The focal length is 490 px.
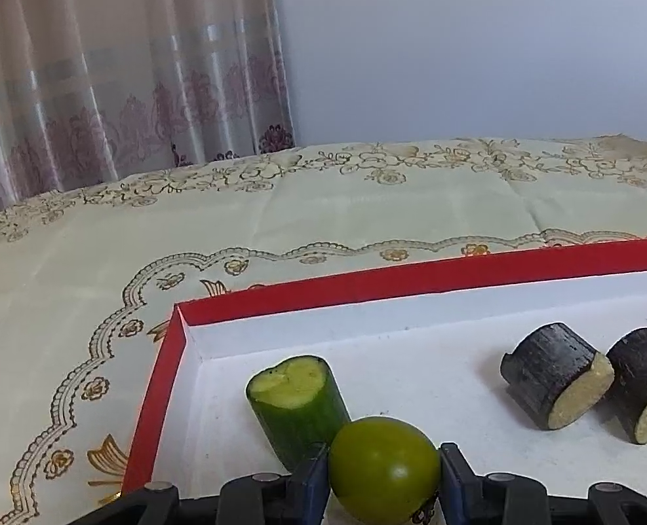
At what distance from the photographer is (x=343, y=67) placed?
1151mm

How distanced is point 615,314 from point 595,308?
0.038 feet

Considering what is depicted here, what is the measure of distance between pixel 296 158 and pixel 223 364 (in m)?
0.316

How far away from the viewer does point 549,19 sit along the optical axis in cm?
88.3

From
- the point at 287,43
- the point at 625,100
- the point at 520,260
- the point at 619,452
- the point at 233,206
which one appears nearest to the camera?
the point at 619,452

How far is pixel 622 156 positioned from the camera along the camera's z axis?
1.514 feet

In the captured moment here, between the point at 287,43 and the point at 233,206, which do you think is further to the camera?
the point at 287,43

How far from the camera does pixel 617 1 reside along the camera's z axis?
2.579ft

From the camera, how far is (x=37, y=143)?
0.777 metres

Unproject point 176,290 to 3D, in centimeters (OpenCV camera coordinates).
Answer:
(-9.7, 1.6, 31.5)

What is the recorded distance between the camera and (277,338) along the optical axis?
0.786ft

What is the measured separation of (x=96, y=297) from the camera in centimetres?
32.4

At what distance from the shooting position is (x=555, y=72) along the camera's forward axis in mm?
939

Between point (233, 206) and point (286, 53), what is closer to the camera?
point (233, 206)

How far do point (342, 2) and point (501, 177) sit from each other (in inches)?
33.60

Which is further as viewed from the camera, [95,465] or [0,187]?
[0,187]

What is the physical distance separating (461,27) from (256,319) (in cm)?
98.9

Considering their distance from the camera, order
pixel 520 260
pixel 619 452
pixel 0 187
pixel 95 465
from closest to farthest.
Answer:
pixel 619 452, pixel 95 465, pixel 520 260, pixel 0 187

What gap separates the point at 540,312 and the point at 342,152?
31.8 cm

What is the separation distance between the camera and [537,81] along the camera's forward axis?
0.967 m

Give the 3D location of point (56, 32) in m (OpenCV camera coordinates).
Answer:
(-0.487, -0.429, 0.720)

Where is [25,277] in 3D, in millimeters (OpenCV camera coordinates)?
(-266, 3, 378)

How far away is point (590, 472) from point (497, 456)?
38 mm
